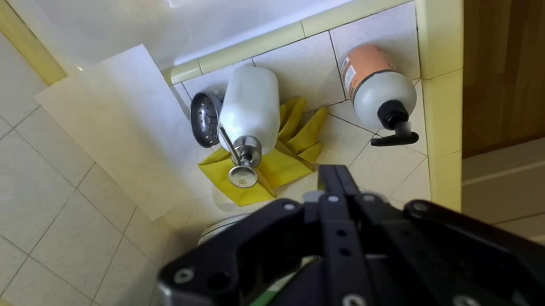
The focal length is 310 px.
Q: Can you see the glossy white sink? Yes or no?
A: yes
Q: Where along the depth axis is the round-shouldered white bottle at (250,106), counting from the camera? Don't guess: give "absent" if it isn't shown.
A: Approximately 13.5 in.
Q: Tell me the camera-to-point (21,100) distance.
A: 15.8 in or so.
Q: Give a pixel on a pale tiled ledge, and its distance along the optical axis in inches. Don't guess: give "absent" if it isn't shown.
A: (298,77), 17.6 in
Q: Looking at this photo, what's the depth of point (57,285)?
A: Maybe 14.9 in.
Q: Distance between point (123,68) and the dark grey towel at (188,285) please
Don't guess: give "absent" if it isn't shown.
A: absent
